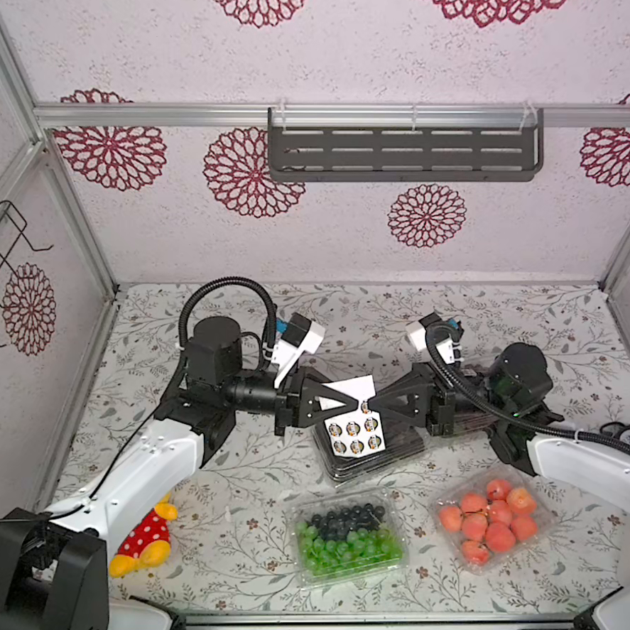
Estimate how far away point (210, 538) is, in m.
0.871
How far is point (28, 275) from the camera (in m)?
0.967
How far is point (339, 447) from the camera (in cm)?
72.6
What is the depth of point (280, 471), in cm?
94.5
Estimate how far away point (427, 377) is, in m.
0.679
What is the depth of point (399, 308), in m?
1.200
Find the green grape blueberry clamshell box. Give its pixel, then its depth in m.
(335, 539), 0.830 m
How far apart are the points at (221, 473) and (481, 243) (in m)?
0.750
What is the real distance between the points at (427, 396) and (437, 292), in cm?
59.5
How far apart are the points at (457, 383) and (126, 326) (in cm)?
85.9
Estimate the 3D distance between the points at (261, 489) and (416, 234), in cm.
64.1
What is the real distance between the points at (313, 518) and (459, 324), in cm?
41.2
